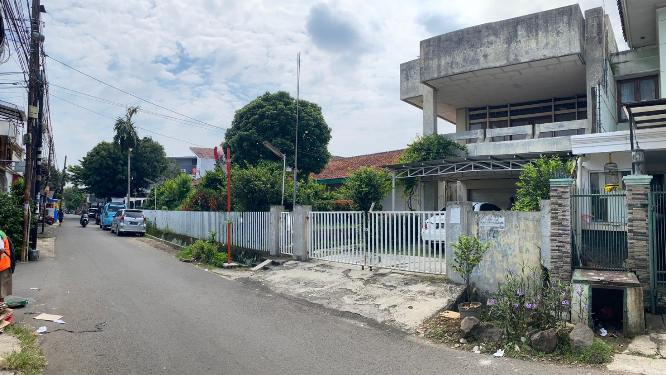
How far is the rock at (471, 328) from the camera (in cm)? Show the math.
Edges: (469, 316), (469, 337)
Real size ≈ 30.0 cm
Size in pixels = 337 - 316 = 21 px
Focal length ≈ 430 px
Depth = focal length × real size / size in pixels = 430 × 30.0 / 21 = 614.3 cm
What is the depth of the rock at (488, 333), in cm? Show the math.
Edges: (477, 333), (503, 333)
Real size ≈ 36.9 cm
Size in pixels = 503 - 477 = 26 px
Depth = focal length × real size / size in pixels = 430 × 36.9 / 26 = 610.3 cm
